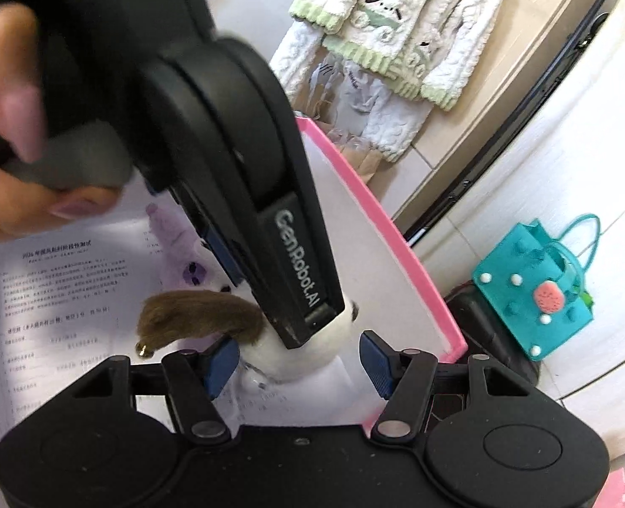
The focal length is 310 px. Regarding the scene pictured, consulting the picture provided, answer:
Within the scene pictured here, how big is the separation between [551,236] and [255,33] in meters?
1.332

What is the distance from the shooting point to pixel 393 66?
2.409 ft

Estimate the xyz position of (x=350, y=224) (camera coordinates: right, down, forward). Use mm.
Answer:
(27, -22, 226)

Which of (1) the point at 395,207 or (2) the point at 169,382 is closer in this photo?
(2) the point at 169,382

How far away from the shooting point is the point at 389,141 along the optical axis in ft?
3.462

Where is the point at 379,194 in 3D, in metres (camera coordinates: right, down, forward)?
(0.270, -0.242, 1.236)

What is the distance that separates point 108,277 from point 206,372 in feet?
0.528

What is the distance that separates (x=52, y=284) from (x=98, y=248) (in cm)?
4.9

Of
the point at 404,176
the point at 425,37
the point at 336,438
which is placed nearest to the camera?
the point at 336,438

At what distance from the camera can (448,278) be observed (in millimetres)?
954

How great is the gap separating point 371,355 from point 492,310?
0.713 m

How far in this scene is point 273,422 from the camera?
19.6cm

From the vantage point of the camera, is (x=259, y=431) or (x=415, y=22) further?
(x=415, y=22)

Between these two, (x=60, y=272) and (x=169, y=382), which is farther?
(x=60, y=272)

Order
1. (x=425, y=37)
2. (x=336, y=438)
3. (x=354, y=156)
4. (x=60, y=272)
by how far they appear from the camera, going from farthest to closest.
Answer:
(x=354, y=156)
(x=425, y=37)
(x=60, y=272)
(x=336, y=438)

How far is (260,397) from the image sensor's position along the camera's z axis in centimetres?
20.4

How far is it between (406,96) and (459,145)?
10.23 inches

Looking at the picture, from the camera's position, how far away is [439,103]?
81.9 cm

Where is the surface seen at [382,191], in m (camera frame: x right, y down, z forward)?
(0.280, -0.251, 1.226)

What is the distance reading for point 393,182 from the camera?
3.865 feet

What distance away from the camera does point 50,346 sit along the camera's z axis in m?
0.149

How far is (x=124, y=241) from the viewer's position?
0.223m

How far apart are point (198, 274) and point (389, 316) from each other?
13.2 centimetres
